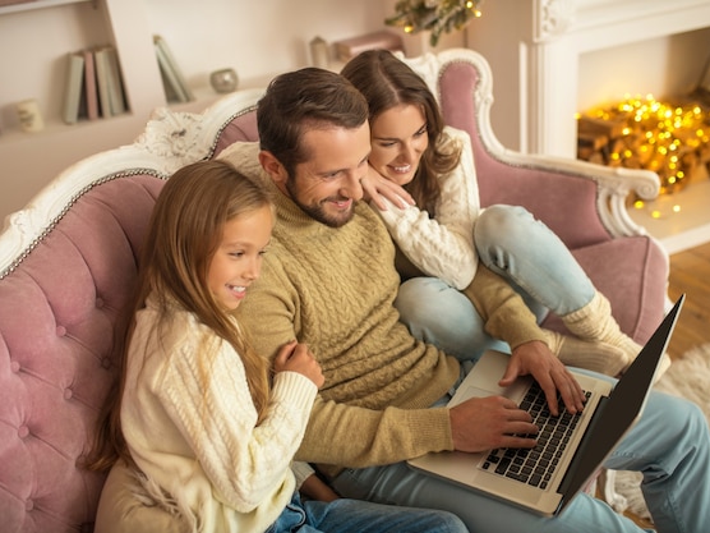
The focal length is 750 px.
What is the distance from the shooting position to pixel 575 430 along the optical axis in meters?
1.31

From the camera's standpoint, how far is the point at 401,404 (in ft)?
4.73

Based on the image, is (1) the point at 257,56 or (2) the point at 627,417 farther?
(1) the point at 257,56

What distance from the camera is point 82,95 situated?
246 cm

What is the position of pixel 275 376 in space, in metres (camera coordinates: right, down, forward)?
(-0.13, 0.19, 1.26)

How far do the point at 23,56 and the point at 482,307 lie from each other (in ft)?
5.62

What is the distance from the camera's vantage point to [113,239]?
136 cm

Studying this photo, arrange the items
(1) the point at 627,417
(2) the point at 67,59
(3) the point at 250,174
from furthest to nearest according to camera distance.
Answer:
(2) the point at 67,59 → (3) the point at 250,174 → (1) the point at 627,417

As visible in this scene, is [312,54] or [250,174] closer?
[250,174]

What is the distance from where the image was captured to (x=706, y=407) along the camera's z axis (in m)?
2.08

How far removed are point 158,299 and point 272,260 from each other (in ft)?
0.77

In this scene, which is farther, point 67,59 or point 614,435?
point 67,59

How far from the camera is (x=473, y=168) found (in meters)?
1.78

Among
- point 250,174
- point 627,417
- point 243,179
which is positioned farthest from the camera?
point 250,174

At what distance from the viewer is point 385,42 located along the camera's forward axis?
2.82m

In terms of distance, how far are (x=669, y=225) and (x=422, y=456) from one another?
2151mm

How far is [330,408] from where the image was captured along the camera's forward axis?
51.5 inches

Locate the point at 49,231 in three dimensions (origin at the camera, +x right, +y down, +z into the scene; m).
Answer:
(-0.53, -0.06, 1.31)

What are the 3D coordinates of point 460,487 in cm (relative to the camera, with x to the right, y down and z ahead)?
(18, 38, 127)

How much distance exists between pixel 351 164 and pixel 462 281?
43cm

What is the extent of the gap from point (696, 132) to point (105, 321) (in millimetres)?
2687

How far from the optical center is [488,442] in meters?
1.26

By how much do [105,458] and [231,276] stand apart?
36 centimetres
